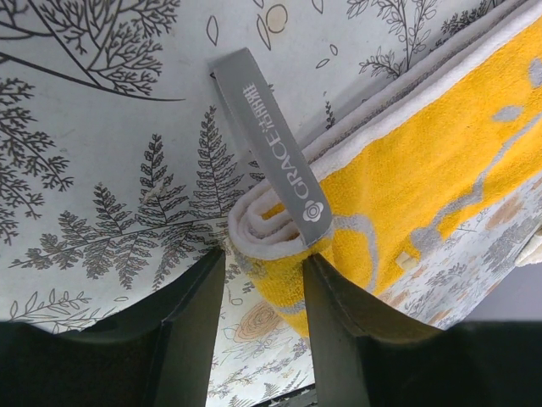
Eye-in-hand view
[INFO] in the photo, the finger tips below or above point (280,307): above
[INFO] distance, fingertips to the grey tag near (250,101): 0.067 m
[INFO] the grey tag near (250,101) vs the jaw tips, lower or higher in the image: higher
